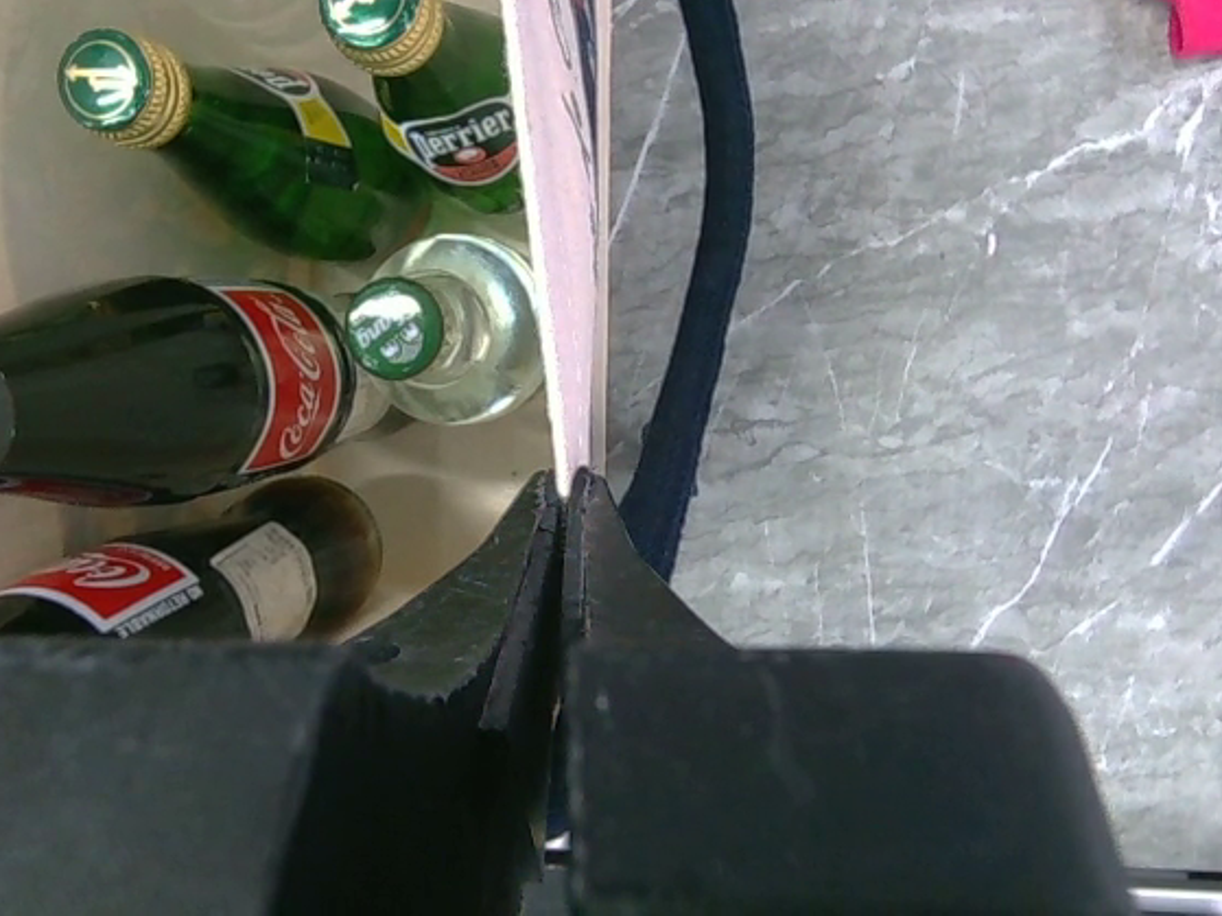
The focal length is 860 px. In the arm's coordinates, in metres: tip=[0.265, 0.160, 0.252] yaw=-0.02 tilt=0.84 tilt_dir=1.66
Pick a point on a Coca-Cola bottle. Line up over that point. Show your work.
Coca-Cola bottle: at (136, 390)
Going straight down, the gripper lands at: (658, 404)
Error right in the picture ~ -0.106 m
Error up in the picture ~ 0.016 m
Picture right, in the arm's axes = (cos(yaw), sin(yaw)) = (cos(-0.02), sin(-0.02)) = (1.000, -0.020)
Picture up, in the arm's axes = (-sin(yaw), cos(yaw)) = (0.020, 1.000)
Move = error right * picture right + error up * picture up = -0.106 * (1.000, -0.020) + 0.016 * (0.020, 1.000) = (-0.106, 0.018) m
Goal = tip + move = (0.265, 0.160) + (-0.106, 0.018) = (0.159, 0.178) m
Length of the move = sqrt((-0.106)**2 + 0.018**2) = 0.108 m
Lined up before moving (within 0.02 m)? 0.108 >= 0.02, so no
